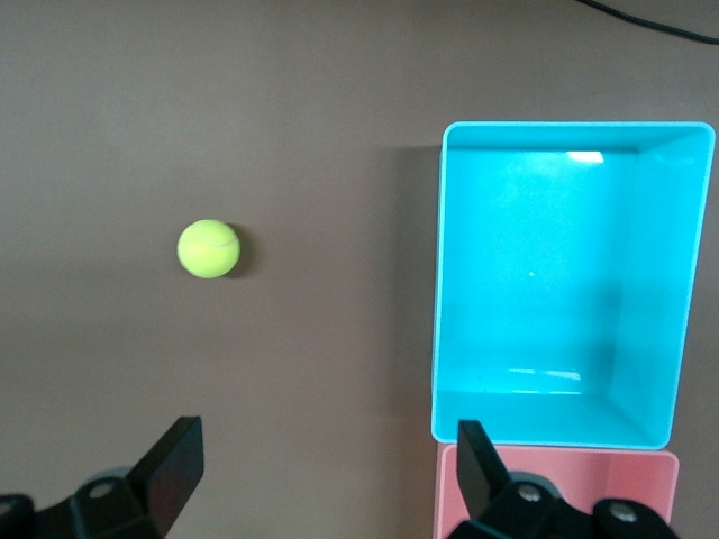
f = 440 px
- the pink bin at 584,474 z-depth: 555 mm.
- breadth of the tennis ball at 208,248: 70 mm.
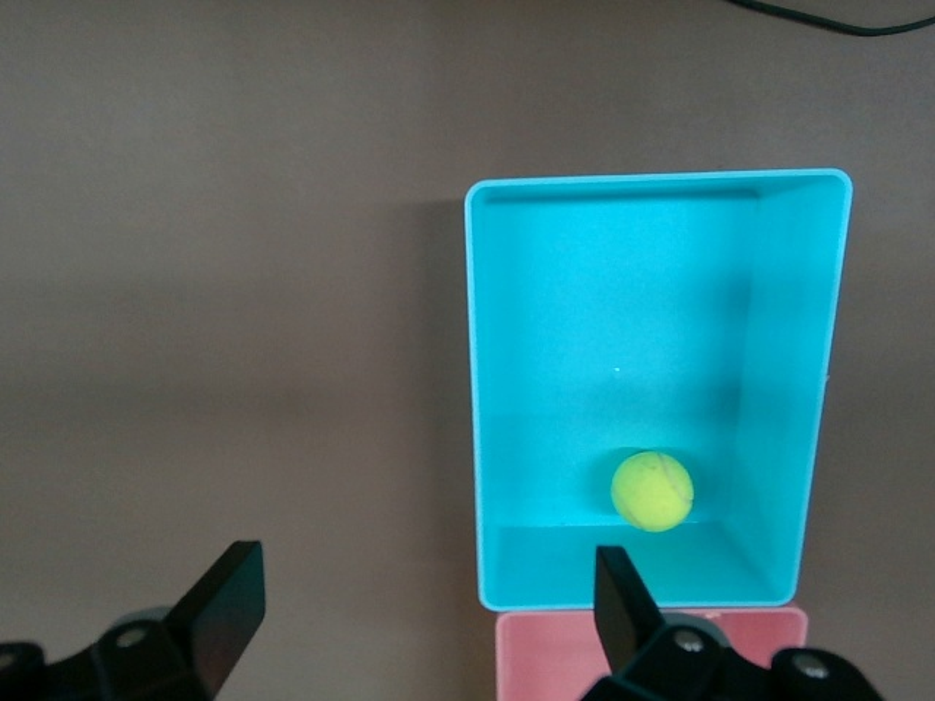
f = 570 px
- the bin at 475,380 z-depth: 385 mm.
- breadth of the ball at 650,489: 65 mm.
